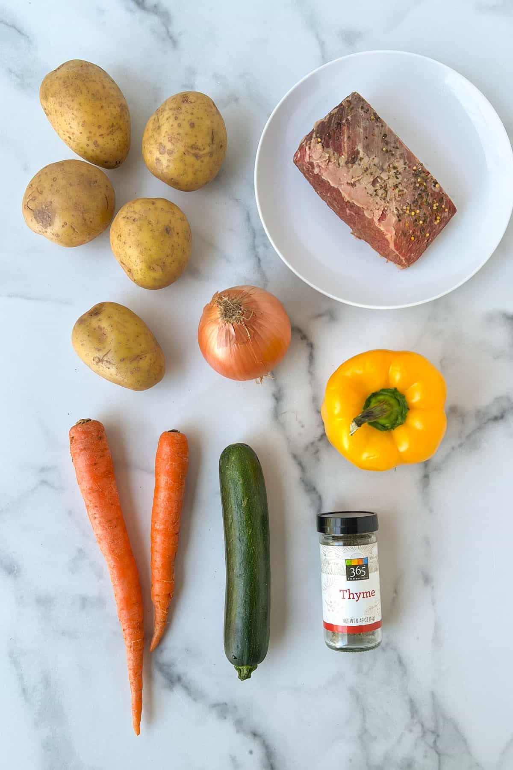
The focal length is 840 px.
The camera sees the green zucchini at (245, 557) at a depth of 64.5 centimeters.
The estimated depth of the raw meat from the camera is 64.5 centimeters.
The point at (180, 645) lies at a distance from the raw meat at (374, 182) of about 39.8 centimeters.
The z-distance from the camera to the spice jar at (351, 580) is 63.1 centimeters.
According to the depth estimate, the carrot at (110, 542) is 67.3 centimeters from the camera.
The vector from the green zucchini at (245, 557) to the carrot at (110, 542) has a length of 11.1 centimeters.
